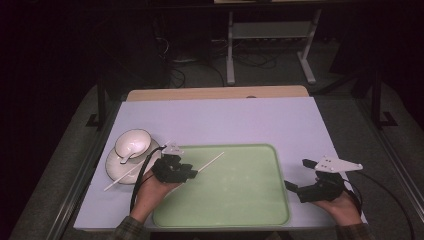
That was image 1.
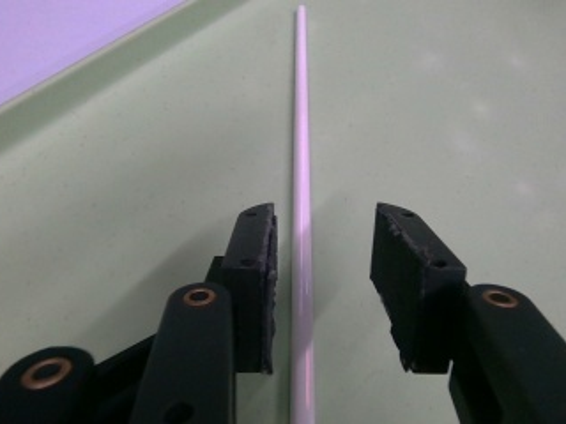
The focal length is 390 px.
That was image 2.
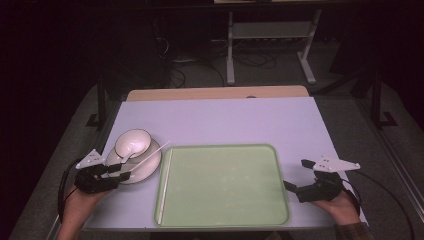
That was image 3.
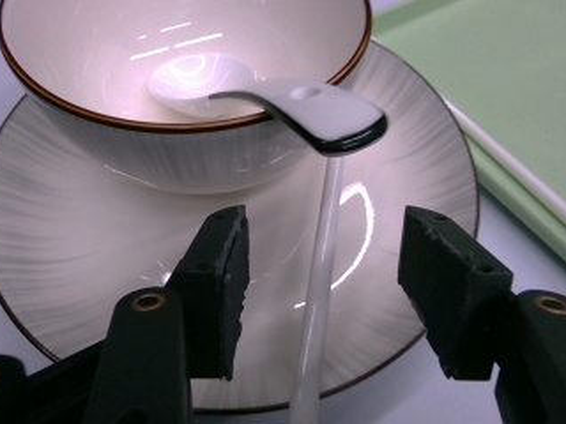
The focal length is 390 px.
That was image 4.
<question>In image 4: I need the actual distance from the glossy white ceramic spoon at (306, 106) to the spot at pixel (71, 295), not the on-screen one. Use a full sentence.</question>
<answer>From the glossy white ceramic spoon at (306, 106) to the spot at pixel (71, 295) it is 10.5 centimetres.</answer>
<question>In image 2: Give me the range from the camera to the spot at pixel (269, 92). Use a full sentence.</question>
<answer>The z-distance from the camera to the spot at pixel (269, 92) is 16.5 centimetres.</answer>
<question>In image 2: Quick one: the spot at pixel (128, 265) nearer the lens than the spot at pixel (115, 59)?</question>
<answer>Yes.</answer>
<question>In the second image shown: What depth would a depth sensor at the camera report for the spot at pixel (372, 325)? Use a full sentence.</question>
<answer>In camera coordinates, the spot at pixel (372, 325) has a depth of 13.0 centimetres.</answer>
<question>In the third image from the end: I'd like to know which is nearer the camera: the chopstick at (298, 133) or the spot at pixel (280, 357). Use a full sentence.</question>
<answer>Of the chopstick at (298, 133) and the spot at pixel (280, 357), the one in front from the camera's view is the spot at pixel (280, 357).</answer>
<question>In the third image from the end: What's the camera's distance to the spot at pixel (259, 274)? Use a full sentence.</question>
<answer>Relative to the camera, the spot at pixel (259, 274) sits at a depth of 7.2 centimetres.</answer>
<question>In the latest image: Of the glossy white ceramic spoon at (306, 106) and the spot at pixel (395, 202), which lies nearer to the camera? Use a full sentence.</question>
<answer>Checking the glossy white ceramic spoon at (306, 106) against the spot at pixel (395, 202), the one with less depth is the glossy white ceramic spoon at (306, 106).</answer>
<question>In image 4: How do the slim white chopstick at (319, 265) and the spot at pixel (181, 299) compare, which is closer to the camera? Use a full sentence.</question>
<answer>Of the slim white chopstick at (319, 265) and the spot at pixel (181, 299), nearest the camera position is the spot at pixel (181, 299).</answer>
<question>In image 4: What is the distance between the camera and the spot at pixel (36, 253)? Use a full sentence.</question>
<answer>Seen from the camera, the spot at pixel (36, 253) lies at a depth of 13.4 centimetres.</answer>
